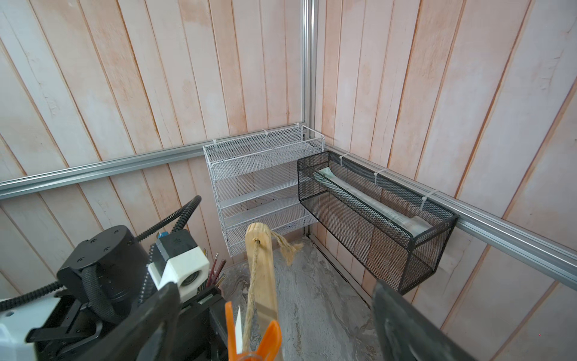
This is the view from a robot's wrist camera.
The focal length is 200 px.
Tell me the distance from the camera to the surface at (288, 103). Measure in centimetres.
The surface at (288, 103) is at a depth of 62.7 centimetres.
Work out how far the surface at (420, 12) is from the camera's viewpoint. Measure in centimetres.
The surface at (420, 12) has a depth from the camera of 35.1 centimetres.
Depth-wise, which is further back, the surface at (235, 47) or the surface at (181, 241)?
Given the surface at (235, 47) and the surface at (181, 241), the farther one from the lens is the surface at (235, 47).
If I'm looking through this camera, how far away is the surface at (212, 40)? Measure in centimetres.
Relative to the camera, the surface at (212, 40) sits at a depth of 49.0 centimetres.
Pick the farther one: the surface at (459, 54) or the surface at (115, 291).
In terms of distance to the camera, between the surface at (459, 54) and the surface at (115, 291) the larger belongs to the surface at (459, 54).
Could you work out the distance between the surface at (181, 241) and the surface at (212, 40)? Measure in centimetres.
A straight line from the surface at (181, 241) to the surface at (212, 40) would be 48.7 centimetres long.
